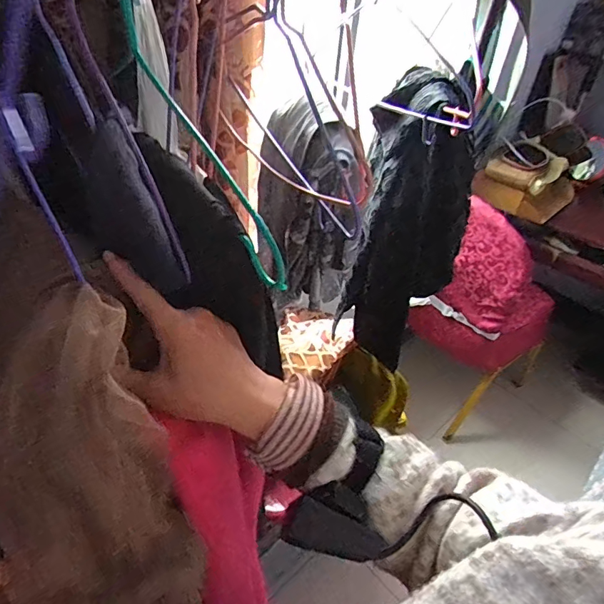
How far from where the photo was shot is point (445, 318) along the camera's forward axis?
1613mm

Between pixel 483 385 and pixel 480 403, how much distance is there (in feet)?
0.29

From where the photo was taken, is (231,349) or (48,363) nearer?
(48,363)

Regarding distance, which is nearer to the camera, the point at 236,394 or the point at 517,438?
the point at 236,394

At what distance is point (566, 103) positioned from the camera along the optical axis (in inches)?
63.01

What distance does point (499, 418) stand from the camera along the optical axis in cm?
182.9

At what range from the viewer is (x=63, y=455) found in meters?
0.25

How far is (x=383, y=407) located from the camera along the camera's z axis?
1.21 metres

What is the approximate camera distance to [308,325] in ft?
3.74

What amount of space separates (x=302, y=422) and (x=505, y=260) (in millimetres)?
1101

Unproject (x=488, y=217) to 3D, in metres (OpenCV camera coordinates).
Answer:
(0.499, -0.226, 1.215)

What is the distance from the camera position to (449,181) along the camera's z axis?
698mm

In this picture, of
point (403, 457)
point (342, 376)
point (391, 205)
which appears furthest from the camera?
point (342, 376)

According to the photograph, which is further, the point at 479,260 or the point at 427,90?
the point at 479,260

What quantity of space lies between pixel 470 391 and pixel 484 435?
22.8 centimetres

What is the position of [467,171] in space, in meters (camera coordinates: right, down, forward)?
(0.266, -0.209, 0.729)

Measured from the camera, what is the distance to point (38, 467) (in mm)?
246

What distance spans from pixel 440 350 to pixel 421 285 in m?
0.99

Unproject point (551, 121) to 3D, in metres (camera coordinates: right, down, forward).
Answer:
(0.940, -0.682, 1.712)

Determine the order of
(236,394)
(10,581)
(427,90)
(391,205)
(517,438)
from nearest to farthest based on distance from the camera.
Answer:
(10,581) → (236,394) → (427,90) → (391,205) → (517,438)

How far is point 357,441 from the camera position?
355 mm

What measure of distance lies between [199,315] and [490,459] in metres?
1.87

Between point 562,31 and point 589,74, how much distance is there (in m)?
0.18
